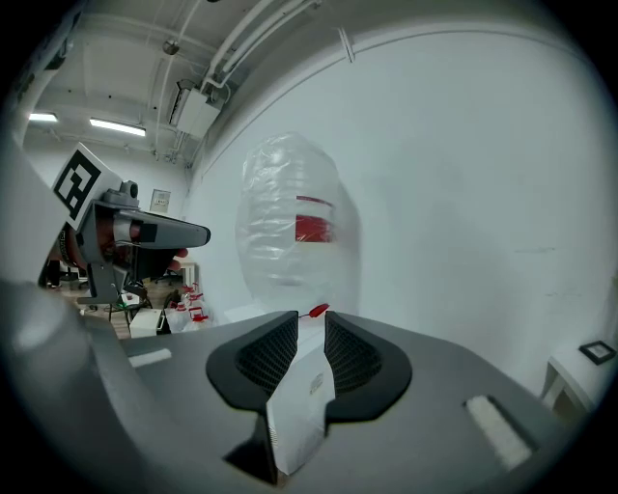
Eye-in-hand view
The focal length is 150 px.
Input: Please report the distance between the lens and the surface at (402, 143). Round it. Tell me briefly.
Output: 34 centimeters or so.
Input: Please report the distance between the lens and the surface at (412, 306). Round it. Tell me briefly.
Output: 31 centimeters or so.
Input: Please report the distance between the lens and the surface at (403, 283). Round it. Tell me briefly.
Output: 33 centimeters or so.
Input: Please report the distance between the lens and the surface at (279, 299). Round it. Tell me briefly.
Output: 30 centimeters or so.
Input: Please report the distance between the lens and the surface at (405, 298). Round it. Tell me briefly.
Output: 32 centimeters or so.
